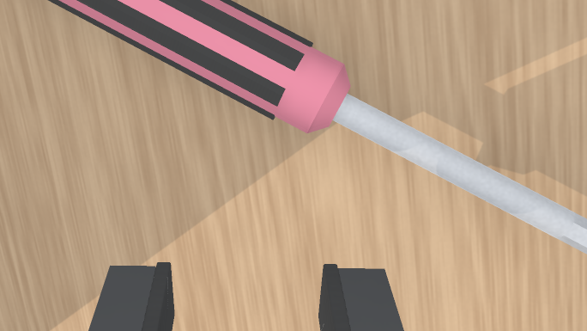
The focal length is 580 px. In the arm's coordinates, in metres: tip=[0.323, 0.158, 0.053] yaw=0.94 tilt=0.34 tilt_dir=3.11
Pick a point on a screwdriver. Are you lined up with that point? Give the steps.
Screwdriver: at (303, 90)
Where the gripper would land: (273, 235)
Error right in the picture ≈ 0.007 m
Error up in the picture ≈ 0.033 m
Picture right, in the arm's axes = (cos(yaw), sin(yaw)) = (cos(0.94), sin(0.94)) = (0.590, 0.808)
Picture up, in the arm's axes = (-sin(yaw), cos(yaw)) = (-0.808, 0.590)
Move = error right · picture right + error up · picture up = 0.007 · (0.590, 0.808) + 0.033 · (-0.808, 0.590) = (-0.023, 0.025) m
New position = tip + move = (0.323, 0.158) + (-0.023, 0.025) = (0.300, 0.183) m
Length of the move = √((-0.023)² + 0.025²) = 0.034 m
Lined up (within 0.02 m)? 0.034 ≥ 0.02, so no
